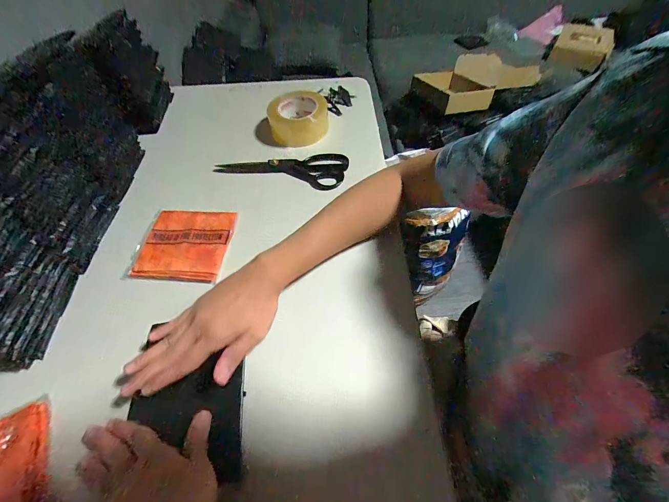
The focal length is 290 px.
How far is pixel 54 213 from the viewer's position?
39.1 cm

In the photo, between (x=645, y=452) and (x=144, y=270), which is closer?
(x=645, y=452)

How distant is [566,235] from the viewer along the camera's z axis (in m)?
0.25

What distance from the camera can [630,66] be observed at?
198 mm

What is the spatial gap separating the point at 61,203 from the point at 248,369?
34.7 cm

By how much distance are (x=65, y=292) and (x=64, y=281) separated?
1.5 centimetres

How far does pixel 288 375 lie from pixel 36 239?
0.36m

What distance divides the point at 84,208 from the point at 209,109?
18.46 inches

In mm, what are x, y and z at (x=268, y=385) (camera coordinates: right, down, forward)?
(-82, 165, 357)

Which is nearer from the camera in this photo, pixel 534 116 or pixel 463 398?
pixel 534 116

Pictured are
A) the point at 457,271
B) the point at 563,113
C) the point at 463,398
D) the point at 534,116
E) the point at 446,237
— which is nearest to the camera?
the point at 563,113

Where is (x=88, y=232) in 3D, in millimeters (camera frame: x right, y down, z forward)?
(-370, -27, 437)

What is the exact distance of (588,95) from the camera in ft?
0.70

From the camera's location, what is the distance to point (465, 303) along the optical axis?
1.24 m

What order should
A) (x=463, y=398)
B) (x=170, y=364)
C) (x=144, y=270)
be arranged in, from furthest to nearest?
1. (x=144, y=270)
2. (x=463, y=398)
3. (x=170, y=364)

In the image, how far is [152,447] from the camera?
0.934ft

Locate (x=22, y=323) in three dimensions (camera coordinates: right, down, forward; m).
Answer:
(-0.364, 0.085, 0.339)

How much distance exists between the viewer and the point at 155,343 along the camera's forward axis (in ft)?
1.09

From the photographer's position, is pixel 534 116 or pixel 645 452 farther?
pixel 534 116

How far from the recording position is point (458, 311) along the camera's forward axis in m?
1.23

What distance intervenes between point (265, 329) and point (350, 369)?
0.446 feet

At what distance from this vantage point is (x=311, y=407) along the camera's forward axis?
36.0 cm

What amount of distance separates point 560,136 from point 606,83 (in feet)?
0.13
